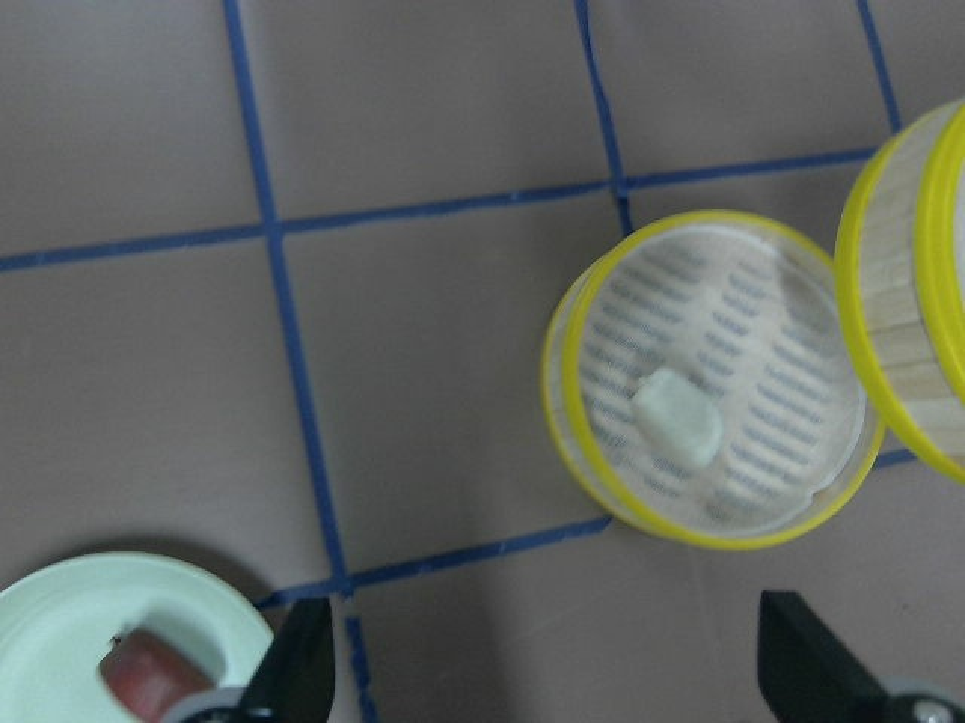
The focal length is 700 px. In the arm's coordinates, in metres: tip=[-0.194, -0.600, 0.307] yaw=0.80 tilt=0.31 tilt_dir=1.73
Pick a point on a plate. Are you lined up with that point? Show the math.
Plate: pixel (62, 616)
Spot straight below the gripper: (422, 513)
Gap right in the picture ≈ -0.216 m
Gap up in the picture ≈ -0.054 m
Picture right, in the arm's axes = (cos(yaw), sin(yaw)) = (cos(0.80), sin(0.80)) = (0.697, 0.717)
Picture up, in the arm's axes = (-sin(yaw), cos(yaw)) = (-0.717, 0.697)
Move = gap right * picture right + gap up * picture up = -0.216 * (0.697, 0.717) + (-0.054) * (-0.717, 0.697) = (-0.112, -0.193) m
Goal = tip + move = (-0.194, -0.600) + (-0.112, -0.193) = (-0.306, -0.793) m
Length of the move = sqrt((-0.112)^2 + (-0.193)^2) = 0.223 m
Lined up (within 0.02 m)? 0.223 >= 0.02, so no
